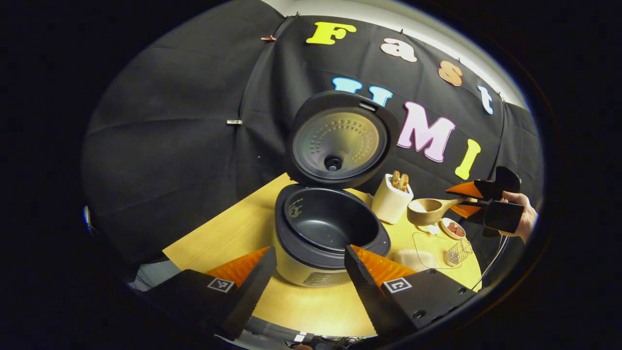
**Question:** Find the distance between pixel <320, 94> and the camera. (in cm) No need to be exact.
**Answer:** roughly 23 cm

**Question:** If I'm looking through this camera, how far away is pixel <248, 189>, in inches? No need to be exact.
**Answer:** roughly 37 in

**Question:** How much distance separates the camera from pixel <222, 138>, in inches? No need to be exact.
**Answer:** roughly 29 in

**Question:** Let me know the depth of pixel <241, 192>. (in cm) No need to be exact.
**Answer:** roughly 93 cm

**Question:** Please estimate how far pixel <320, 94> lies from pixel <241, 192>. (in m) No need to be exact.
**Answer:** roughly 0.89 m

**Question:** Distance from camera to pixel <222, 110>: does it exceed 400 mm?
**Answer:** yes

